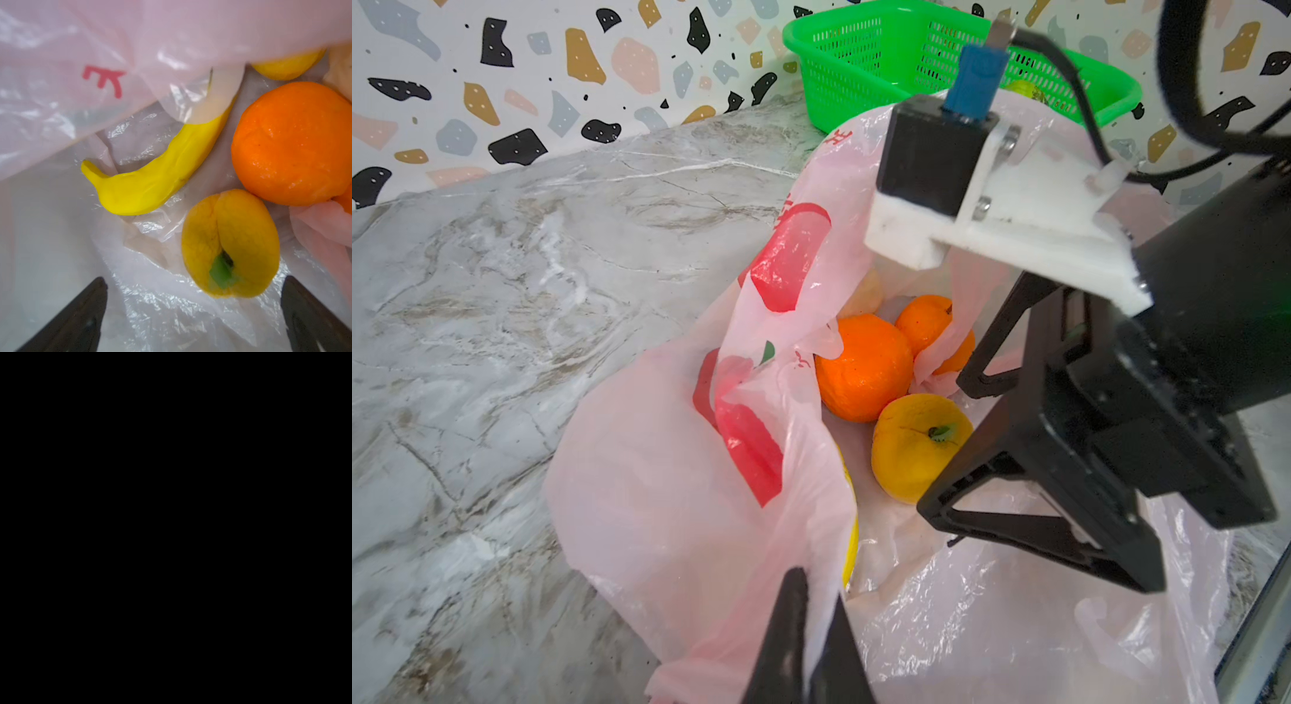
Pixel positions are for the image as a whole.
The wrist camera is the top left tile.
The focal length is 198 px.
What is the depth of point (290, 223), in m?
0.152
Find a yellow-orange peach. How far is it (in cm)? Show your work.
Pixel: (231, 244)
Edge pixels: (181, 246), (279, 242)
Apparent size = √((279 − 181)² + (246 − 242)²) = 98 px
Physical size ≈ 5.8 cm
Depth = focal length × physical size / apparent size = 198 × 5.8 / 98 = 11.7 cm
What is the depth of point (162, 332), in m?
0.176
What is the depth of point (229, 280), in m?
0.108
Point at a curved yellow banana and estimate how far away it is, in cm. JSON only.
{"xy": [155, 179], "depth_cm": 13.8}
